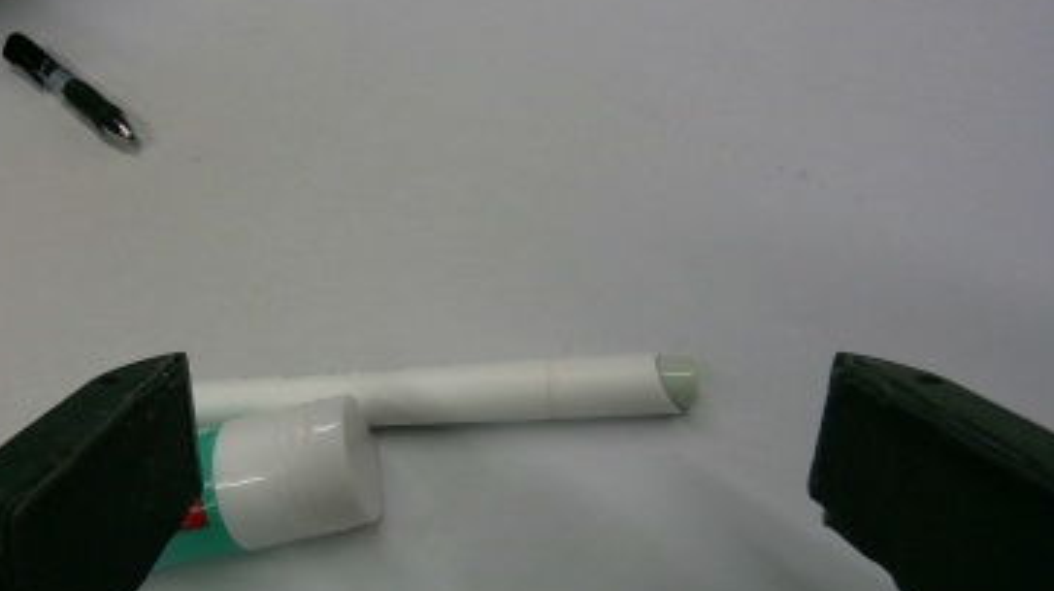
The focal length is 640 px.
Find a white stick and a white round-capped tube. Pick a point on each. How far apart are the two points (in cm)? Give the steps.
White stick: at (615, 385), depth ≈ 13.2 cm
White round-capped tube: at (298, 467), depth ≈ 11.5 cm
Offset across the image ≈ 6.4 cm
Depth offset = 13.2 - 11.5 = 1.7 cm
Distance = √(offset across the image² + depth offset²) = √(6.4² + 1.7²) = 6.6 cm
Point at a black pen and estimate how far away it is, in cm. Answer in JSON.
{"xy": [27, 56], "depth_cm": 28.4}
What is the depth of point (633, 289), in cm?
15.3
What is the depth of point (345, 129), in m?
0.218
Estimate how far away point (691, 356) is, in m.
0.139
